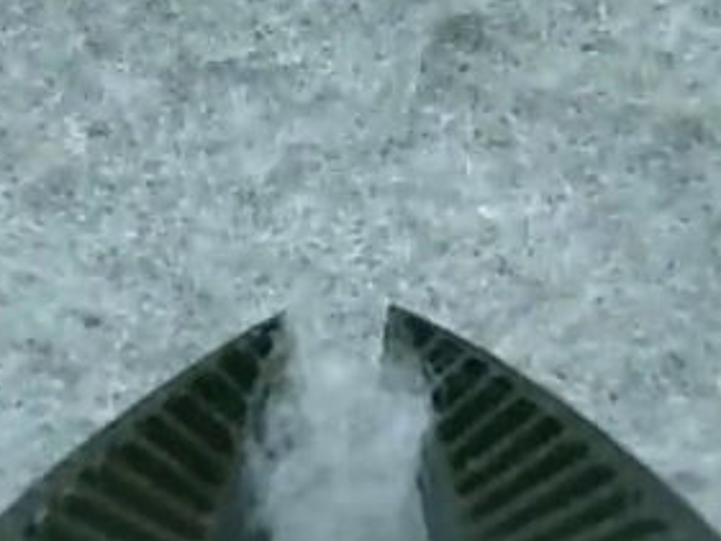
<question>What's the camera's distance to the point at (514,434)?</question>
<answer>approx. 4.3 in</answer>
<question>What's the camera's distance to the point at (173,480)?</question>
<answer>approx. 4.2 in</answer>
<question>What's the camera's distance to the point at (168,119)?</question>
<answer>approx. 5.3 in</answer>
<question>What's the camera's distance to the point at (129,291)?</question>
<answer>approx. 5.4 in</answer>
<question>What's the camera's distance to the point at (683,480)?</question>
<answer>approx. 5.2 in</answer>
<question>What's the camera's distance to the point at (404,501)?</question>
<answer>approx. 5.3 in</answer>
